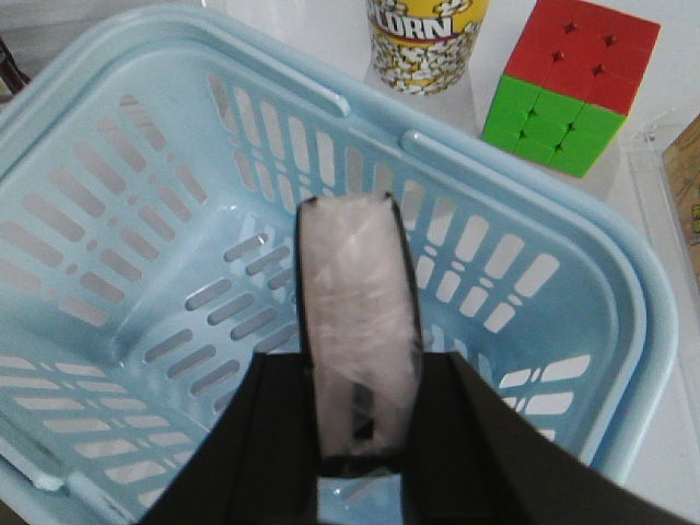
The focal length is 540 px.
[request] Camera-wise, the point at (432, 272) or the point at (26, 444), which is closer?
1. the point at (432, 272)
2. the point at (26, 444)
[reply] 2.
[request] Camera-wise, the point at (570, 301) or the point at (480, 329), which is closer?
1. the point at (570, 301)
2. the point at (480, 329)
[reply] 1.
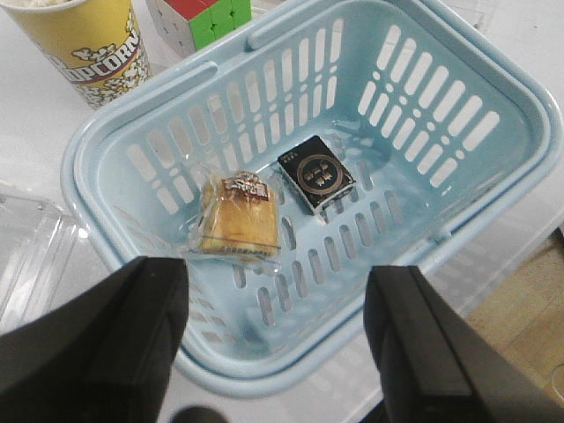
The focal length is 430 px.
[request] Camera-wise, the point at (120, 300) or the point at (506, 342), which is closer?
1. the point at (120, 300)
2. the point at (506, 342)
[reply] 1.
[request] Camera-wise, the point at (7, 154) or the point at (420, 401), which is closer?
1. the point at (420, 401)
2. the point at (7, 154)
[reply] 1.
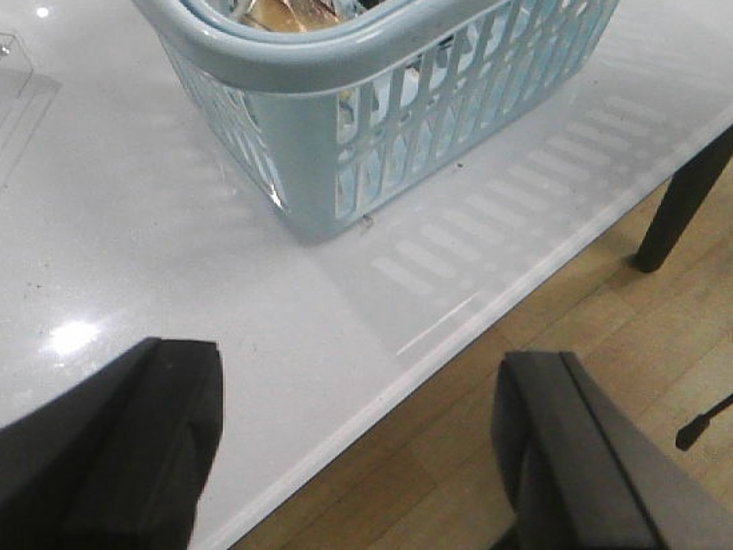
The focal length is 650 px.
[request] Camera-wise, the point at (489, 547) or the point at (666, 499), which is closer?
1. the point at (489, 547)
2. the point at (666, 499)
[reply] 2.
[request] Camera-wise, the point at (588, 271) or the point at (676, 517), which is closer?
1. the point at (676, 517)
2. the point at (588, 271)
[reply] 1.
